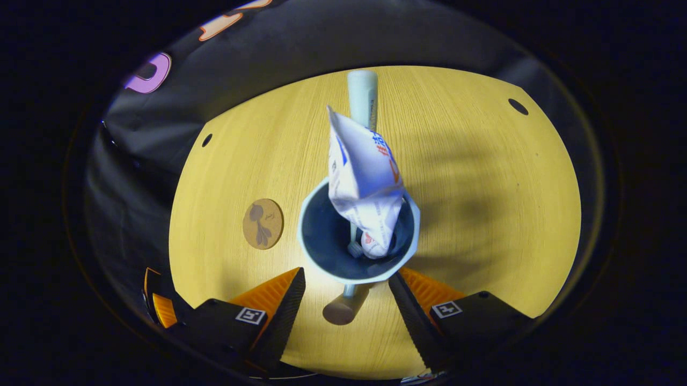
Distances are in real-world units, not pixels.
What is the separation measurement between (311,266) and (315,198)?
0.130 metres

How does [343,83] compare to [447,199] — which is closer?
[447,199]

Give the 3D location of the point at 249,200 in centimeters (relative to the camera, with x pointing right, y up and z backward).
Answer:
(-15.5, -0.5, -25.2)

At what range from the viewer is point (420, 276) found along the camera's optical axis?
0.111m

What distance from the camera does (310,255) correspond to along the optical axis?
99mm

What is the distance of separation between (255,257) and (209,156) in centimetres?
35.2

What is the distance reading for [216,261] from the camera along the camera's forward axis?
0.798ft

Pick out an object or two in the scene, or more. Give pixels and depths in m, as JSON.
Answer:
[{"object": "toothpaste", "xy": [367, 182], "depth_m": 0.062}, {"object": "cup", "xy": [322, 262], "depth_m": 0.103}, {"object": "coaster", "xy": [262, 223], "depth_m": 0.228}]

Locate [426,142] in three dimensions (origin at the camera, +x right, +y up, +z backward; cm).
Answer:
(11.1, 8.4, -20.2)

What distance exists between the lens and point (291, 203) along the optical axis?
8.99 inches

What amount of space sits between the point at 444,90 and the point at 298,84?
13.21 inches

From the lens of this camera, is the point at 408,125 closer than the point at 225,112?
Yes

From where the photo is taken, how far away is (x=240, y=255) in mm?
229

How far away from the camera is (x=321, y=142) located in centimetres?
24.7

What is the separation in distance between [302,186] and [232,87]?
429 millimetres

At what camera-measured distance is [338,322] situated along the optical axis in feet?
0.272

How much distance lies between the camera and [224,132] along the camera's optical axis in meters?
0.361
